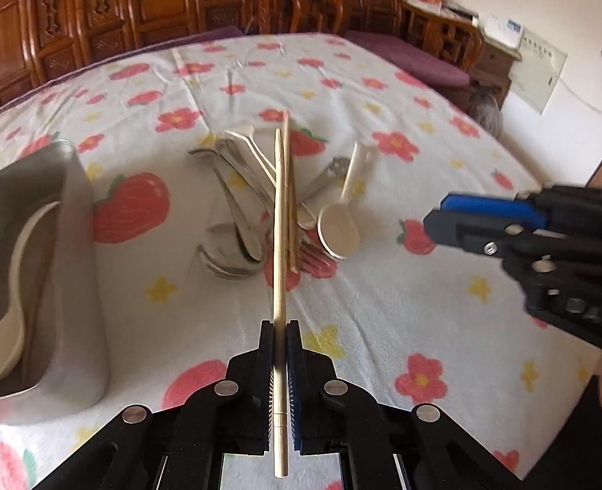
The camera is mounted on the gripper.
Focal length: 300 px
From the lens, the surface at 47,317 is about fourteen centimetres away.
The surface at 304,376 sits nine centimetres from the camera.
From the viewpoint of this photo, the surface at 334,246 is nineteen centimetres away.
As for the surface at 454,216 and the surface at 166,339, the farther away is the surface at 166,339.
Looking at the surface at 334,163 and the surface at 166,44, the one further back is the surface at 166,44.
